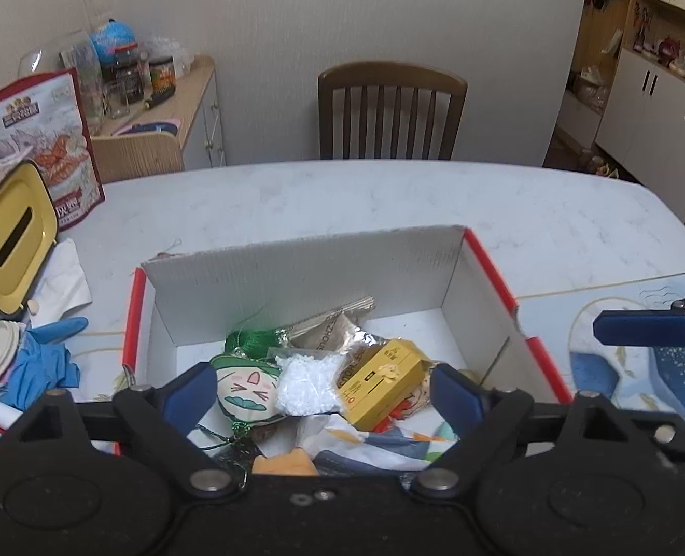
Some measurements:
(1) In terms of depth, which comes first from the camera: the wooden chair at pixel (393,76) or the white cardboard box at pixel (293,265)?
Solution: the white cardboard box
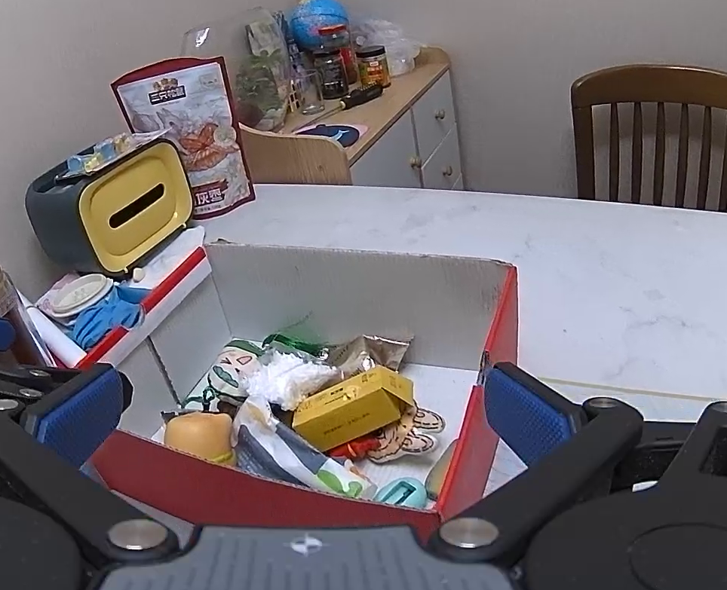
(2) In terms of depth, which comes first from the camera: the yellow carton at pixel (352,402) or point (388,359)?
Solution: the yellow carton at pixel (352,402)
